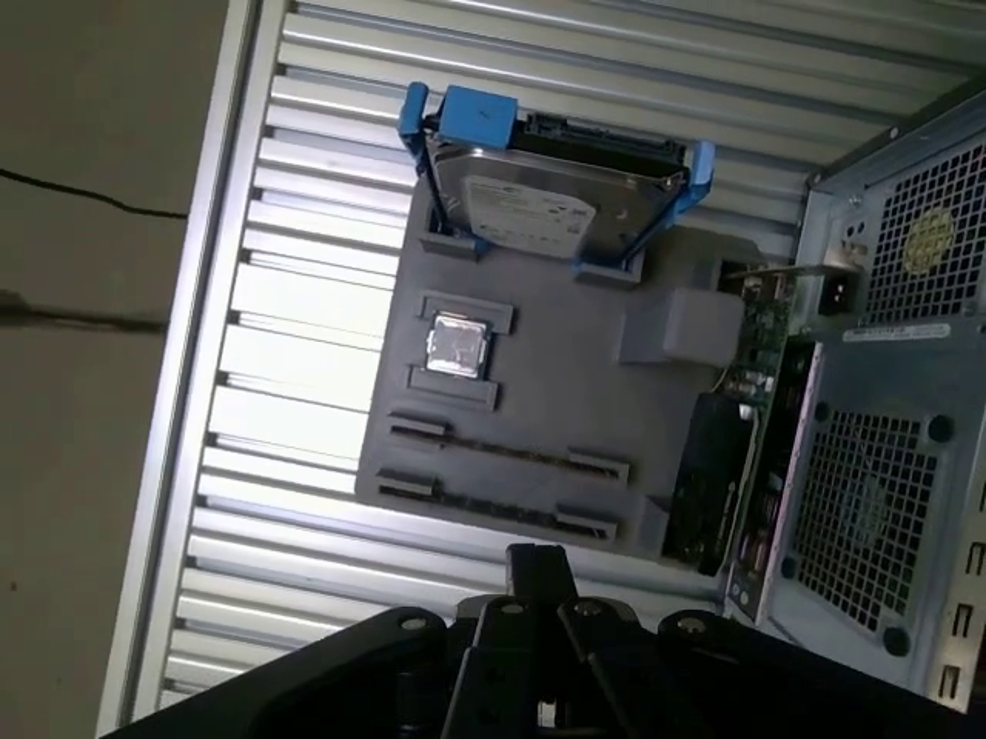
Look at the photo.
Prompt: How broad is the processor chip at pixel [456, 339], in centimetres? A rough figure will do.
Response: Something like 4 cm.

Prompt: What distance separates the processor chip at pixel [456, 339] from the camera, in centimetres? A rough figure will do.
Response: 36 cm or so.

